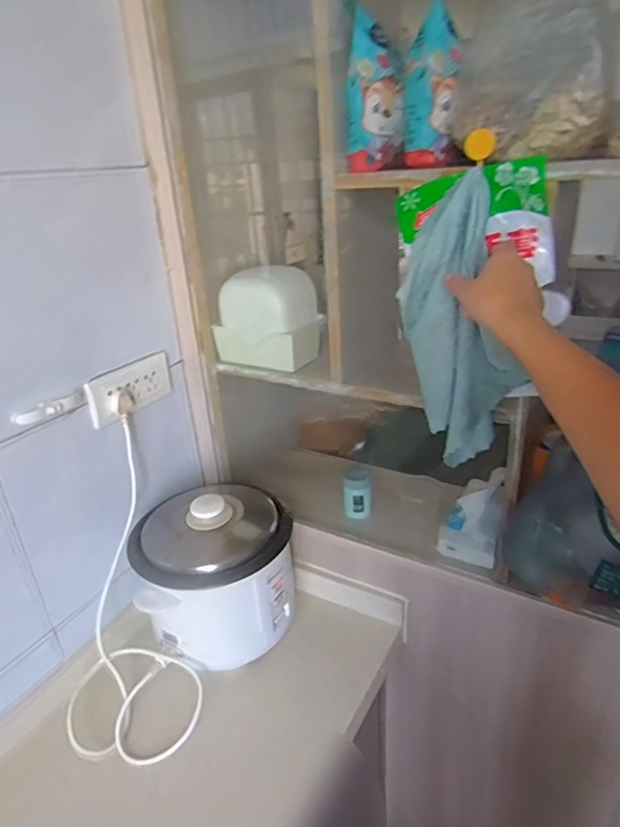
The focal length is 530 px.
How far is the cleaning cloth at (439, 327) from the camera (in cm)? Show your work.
Opposite edges: (435, 206), (485, 451)
True span ≈ 28.5 cm
Span in pixels = sqrt((485 - 435)^2 + (451 - 206)^2) = 250 px
Distance = focal length * true span / span in pixels = 530 * 28.5 / 250 = 60.4 cm
